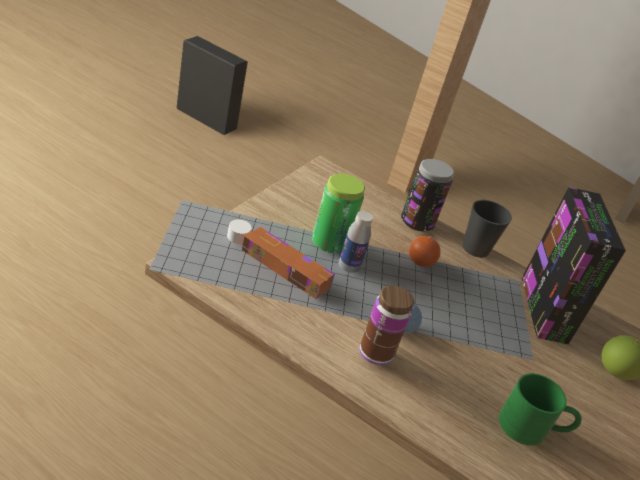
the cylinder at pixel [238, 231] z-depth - 1.35 m
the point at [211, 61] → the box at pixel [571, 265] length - 1.86 m
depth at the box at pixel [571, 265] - 1.25 m
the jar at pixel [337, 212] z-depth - 1.33 m
